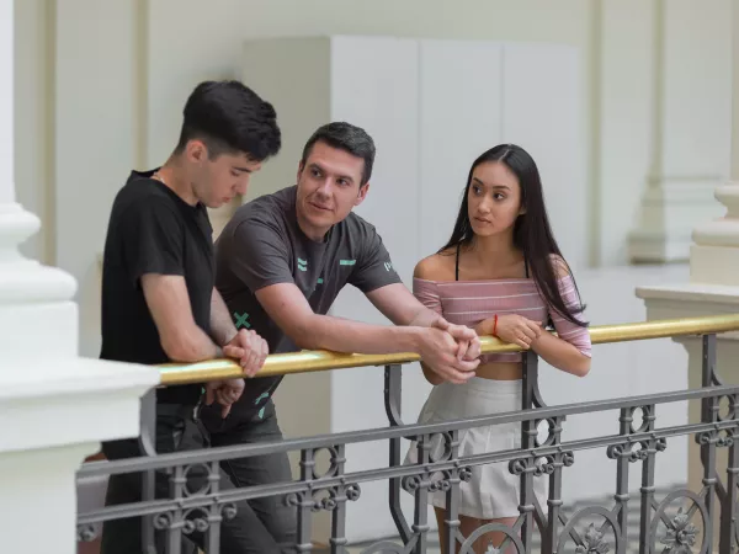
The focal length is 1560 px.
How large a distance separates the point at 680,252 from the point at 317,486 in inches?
275

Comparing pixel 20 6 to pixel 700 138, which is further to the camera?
pixel 700 138

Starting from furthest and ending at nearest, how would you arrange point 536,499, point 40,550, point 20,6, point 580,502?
point 580,502, point 20,6, point 536,499, point 40,550

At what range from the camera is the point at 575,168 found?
30.2 ft

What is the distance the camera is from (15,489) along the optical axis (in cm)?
306

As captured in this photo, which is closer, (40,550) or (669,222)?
(40,550)

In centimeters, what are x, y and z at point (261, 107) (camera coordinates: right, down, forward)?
(-26, -41, 383)

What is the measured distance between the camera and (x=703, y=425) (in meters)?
4.80

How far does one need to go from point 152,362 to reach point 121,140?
15.0 feet

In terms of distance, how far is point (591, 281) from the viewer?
9570 millimetres

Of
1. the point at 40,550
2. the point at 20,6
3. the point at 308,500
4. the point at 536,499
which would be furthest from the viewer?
the point at 20,6

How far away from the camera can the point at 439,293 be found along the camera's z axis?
15.1 ft

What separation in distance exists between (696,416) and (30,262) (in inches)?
131

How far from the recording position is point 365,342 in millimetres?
3945

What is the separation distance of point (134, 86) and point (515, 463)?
460 cm

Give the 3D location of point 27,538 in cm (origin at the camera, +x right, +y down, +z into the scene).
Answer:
(-68, 52, 310)

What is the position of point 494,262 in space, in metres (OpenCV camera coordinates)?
(0.37, -0.04, 4.68)

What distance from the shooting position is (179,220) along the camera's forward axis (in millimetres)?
3738

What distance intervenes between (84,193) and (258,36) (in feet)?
4.43

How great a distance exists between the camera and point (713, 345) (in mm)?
4879

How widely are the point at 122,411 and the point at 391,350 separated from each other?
991 mm

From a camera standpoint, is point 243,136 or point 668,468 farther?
point 668,468

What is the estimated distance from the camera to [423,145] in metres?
8.51
